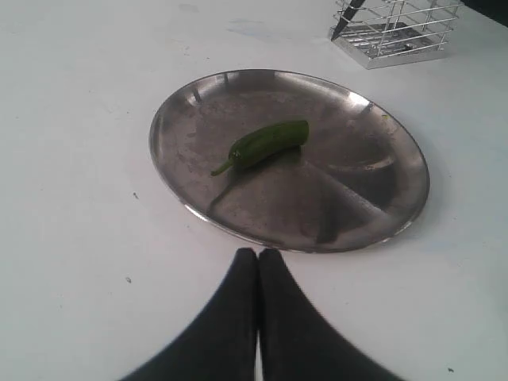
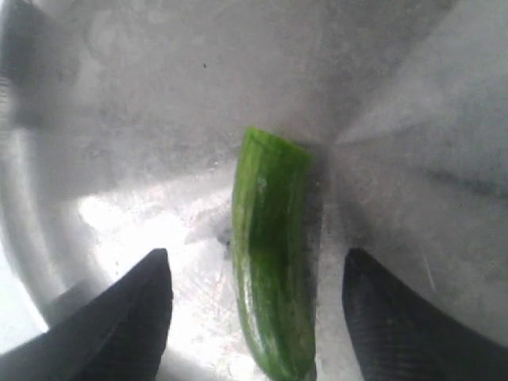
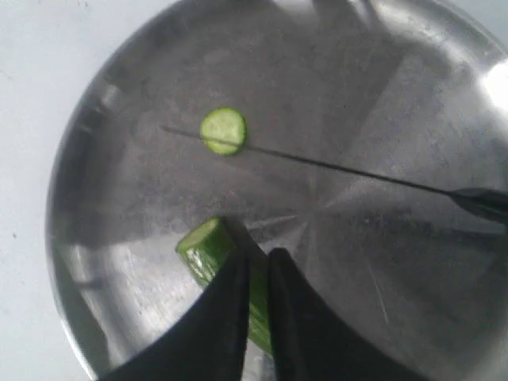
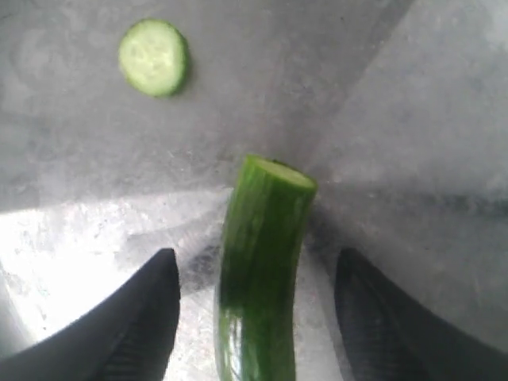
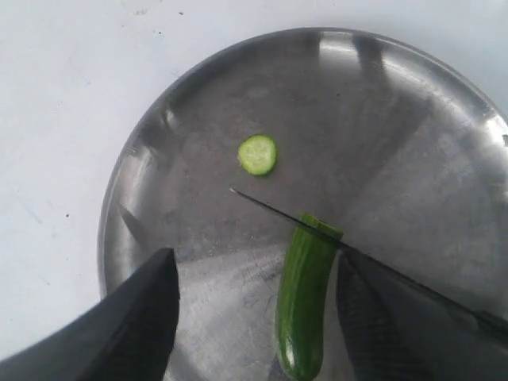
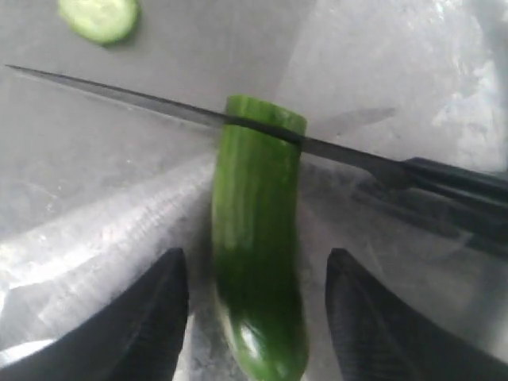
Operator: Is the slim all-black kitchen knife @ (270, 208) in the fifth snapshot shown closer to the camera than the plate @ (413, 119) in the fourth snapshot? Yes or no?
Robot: No.
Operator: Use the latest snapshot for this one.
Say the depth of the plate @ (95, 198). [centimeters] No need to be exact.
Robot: 12 cm.
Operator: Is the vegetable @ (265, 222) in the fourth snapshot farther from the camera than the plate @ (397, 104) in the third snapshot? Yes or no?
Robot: No.
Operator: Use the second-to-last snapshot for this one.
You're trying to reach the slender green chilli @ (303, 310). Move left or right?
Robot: Right.
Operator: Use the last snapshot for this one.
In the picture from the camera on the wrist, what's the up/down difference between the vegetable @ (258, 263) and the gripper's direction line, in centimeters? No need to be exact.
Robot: 1 cm up.
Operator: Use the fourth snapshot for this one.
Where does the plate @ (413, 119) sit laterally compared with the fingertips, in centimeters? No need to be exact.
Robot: 5 cm to the right.
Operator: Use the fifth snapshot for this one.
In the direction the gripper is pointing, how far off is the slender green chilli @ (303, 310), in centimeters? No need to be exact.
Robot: 6 cm.
